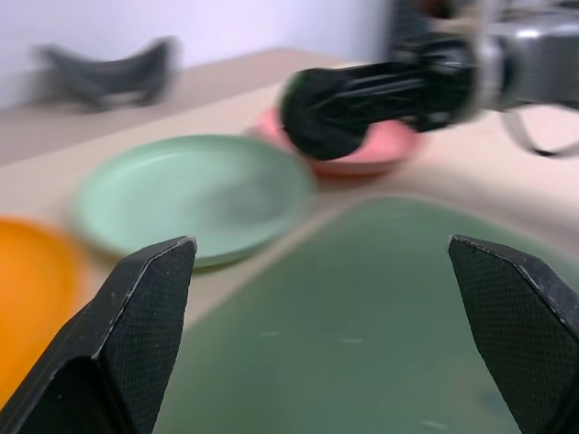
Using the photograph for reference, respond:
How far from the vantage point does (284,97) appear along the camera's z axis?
242 millimetres

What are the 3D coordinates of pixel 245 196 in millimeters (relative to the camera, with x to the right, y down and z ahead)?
(-40, -19, 332)

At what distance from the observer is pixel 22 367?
18.8 centimetres

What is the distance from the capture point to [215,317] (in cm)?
22.4

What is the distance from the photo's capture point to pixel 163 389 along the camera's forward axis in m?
0.076

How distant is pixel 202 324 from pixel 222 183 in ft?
0.530

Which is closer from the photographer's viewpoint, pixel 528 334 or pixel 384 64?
pixel 528 334

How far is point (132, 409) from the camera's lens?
62 mm

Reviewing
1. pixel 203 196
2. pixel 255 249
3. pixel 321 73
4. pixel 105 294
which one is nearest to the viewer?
pixel 105 294

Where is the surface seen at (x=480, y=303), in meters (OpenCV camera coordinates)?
(0.045, 0.021, 0.086)

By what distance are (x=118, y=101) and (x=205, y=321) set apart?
0.432 meters

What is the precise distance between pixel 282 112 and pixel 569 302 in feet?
0.679

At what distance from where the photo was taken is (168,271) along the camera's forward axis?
0.269 feet

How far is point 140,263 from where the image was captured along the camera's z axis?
0.074m

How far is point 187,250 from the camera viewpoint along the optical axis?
9.4cm

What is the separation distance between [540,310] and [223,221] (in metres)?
0.258

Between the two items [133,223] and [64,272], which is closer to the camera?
[64,272]

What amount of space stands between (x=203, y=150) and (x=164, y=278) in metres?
0.322

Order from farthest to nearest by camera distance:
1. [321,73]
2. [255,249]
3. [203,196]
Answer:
[203,196] → [255,249] → [321,73]

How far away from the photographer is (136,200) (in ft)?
1.053

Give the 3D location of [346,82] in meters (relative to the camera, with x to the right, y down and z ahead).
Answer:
(0.037, -0.087, 0.233)

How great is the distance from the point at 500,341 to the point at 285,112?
0.197 m
